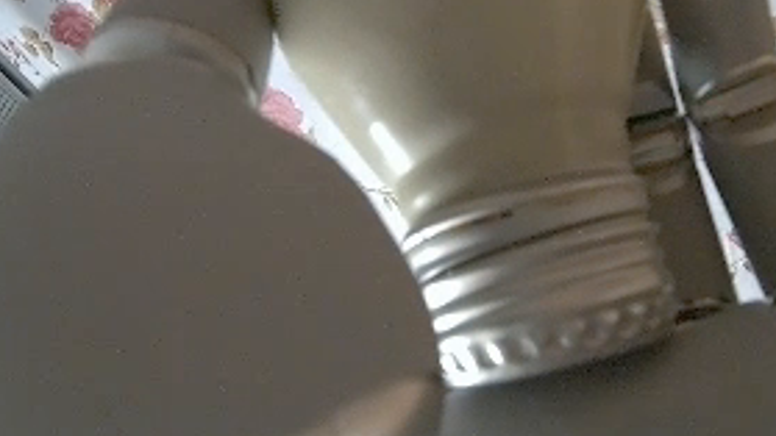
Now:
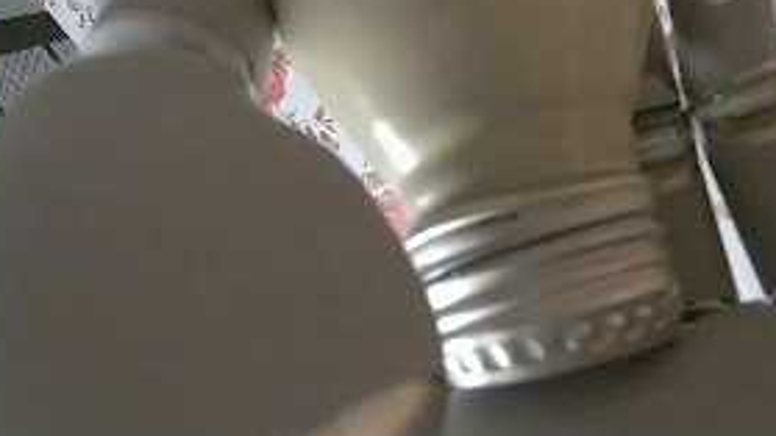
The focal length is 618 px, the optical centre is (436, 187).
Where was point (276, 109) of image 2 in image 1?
hidden
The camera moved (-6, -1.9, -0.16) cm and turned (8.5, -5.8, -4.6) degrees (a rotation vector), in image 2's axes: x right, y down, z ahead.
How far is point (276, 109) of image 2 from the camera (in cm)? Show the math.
Match in image 1: hidden, so can't triangulate
Estimated depth: about 67.3 cm
